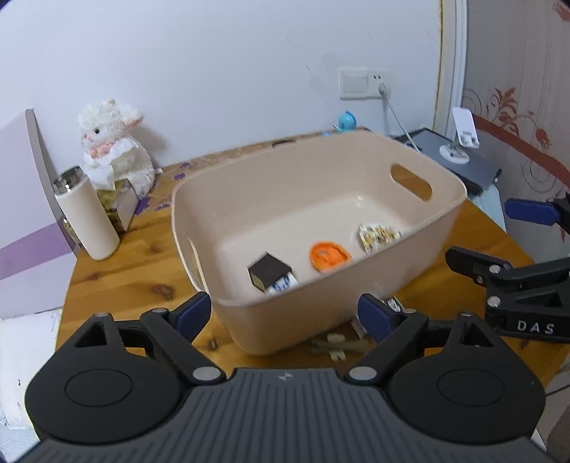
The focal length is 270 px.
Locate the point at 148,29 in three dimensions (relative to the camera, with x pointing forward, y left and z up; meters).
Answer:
(0.380, 0.293, 0.432)

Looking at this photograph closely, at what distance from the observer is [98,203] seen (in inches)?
13.39

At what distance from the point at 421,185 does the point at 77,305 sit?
2.070 feet

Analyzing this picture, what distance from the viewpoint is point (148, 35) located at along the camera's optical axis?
390mm

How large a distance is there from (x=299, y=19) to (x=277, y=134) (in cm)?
30.9

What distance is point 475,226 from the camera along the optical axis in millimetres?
363

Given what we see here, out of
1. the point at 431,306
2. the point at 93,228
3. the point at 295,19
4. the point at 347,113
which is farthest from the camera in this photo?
the point at 347,113

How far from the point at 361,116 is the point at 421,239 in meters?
0.59

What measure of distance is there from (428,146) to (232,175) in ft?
2.02

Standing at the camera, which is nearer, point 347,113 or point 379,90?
point 347,113

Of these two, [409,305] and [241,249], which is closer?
[409,305]

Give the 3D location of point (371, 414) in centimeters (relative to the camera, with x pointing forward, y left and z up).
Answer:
(4.5, -1.8, -3.9)

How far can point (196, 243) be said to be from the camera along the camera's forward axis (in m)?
0.29

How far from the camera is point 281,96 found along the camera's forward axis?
592 millimetres

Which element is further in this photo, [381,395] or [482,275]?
[482,275]

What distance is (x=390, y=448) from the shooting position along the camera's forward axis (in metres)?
0.03

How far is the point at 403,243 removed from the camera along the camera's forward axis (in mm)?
199

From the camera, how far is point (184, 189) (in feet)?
0.93

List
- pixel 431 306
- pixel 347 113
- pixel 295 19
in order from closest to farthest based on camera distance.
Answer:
1. pixel 431 306
2. pixel 295 19
3. pixel 347 113

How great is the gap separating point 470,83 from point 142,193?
998 mm

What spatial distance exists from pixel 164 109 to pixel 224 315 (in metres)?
0.53

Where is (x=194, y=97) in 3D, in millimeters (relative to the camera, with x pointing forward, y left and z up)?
(524, 209, 309)

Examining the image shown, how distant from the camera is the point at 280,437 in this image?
0.04m
